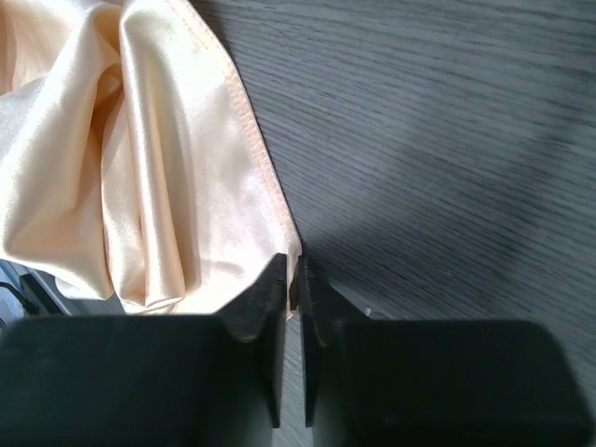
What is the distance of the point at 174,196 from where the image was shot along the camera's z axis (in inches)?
6.98

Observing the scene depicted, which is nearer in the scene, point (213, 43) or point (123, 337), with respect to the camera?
point (123, 337)

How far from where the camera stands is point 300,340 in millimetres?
166

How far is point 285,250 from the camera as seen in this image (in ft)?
0.50

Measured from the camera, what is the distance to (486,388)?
0.03m

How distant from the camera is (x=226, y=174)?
0.527 ft

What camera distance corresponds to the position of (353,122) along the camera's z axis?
0.12 metres

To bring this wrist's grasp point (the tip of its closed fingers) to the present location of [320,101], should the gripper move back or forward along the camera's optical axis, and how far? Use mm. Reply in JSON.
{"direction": "back", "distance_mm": 18}

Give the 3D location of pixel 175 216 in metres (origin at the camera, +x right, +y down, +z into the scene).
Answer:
(-0.062, -0.003, 0.181)

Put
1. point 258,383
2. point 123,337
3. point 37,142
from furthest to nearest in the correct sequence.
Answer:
1. point 37,142
2. point 258,383
3. point 123,337

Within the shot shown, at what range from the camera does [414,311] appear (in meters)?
0.13

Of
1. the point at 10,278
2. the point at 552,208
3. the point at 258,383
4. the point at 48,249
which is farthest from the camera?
the point at 10,278

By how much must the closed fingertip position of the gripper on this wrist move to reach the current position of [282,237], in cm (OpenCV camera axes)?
(-0.4, -1.2, 0.3)

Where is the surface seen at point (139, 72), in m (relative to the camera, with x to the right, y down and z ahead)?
(-0.067, -0.063, 0.150)

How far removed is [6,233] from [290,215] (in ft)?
0.44

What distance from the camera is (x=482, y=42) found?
0.10 m

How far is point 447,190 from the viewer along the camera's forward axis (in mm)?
112

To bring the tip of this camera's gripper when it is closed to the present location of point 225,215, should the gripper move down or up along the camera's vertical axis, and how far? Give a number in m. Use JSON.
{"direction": "up", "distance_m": 0.021}

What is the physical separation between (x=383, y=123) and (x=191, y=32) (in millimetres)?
88

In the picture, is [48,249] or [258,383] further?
[48,249]

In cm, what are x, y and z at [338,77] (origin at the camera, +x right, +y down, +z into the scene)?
(1.3, -5.0, 12.5)

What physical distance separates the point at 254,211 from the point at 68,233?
0.11m

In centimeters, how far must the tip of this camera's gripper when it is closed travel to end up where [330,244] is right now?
1.8

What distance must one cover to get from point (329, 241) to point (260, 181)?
38mm

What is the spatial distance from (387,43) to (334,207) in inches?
2.28

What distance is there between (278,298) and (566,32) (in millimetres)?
99

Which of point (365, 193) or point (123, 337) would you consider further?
point (365, 193)
